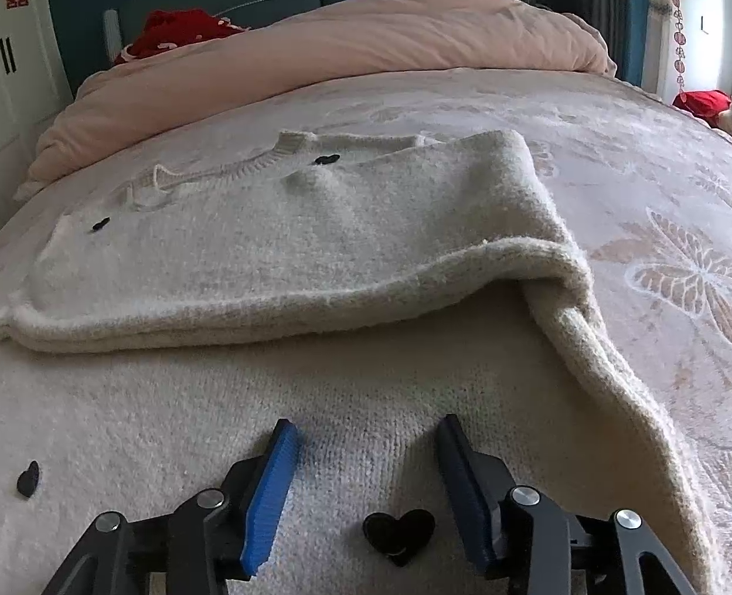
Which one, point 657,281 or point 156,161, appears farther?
point 156,161

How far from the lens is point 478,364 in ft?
0.410

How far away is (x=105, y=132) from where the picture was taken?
583mm

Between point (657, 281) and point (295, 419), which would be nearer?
point (295, 419)

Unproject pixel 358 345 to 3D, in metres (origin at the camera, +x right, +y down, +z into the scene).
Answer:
(-0.003, 0.019, 0.140)

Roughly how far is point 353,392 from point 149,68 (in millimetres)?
906

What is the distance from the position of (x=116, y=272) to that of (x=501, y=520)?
0.284 m

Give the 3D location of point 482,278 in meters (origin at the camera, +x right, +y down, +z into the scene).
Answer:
(0.042, -0.007, 0.124)

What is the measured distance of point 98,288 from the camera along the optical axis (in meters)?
0.215

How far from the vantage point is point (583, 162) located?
10.62 inches

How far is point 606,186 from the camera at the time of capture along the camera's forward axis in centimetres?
23.5

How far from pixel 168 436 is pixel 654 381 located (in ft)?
0.673

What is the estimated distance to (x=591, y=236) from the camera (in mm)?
187

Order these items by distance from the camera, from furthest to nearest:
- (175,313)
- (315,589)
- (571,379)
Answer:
(175,313)
(571,379)
(315,589)

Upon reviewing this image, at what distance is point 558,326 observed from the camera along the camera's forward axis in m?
0.115

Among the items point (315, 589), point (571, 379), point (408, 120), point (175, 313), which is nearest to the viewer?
point (315, 589)

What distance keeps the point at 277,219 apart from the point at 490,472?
0.196 meters

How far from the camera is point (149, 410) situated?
0.421 feet

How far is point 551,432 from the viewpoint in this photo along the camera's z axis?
10.2 centimetres

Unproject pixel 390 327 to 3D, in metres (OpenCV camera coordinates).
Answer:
(0.010, 0.012, 0.143)

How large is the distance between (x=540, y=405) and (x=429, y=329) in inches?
2.07

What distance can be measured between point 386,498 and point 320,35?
84.0 centimetres

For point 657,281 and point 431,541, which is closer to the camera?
point 431,541
